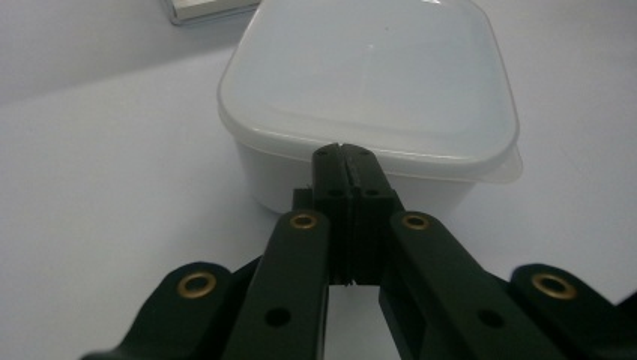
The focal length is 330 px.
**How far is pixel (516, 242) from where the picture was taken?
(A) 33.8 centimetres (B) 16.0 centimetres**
B

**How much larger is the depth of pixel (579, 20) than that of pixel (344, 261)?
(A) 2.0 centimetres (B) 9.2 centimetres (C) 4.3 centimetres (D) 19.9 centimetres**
D

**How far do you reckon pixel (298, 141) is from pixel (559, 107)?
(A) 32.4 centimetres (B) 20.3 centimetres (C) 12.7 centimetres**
B

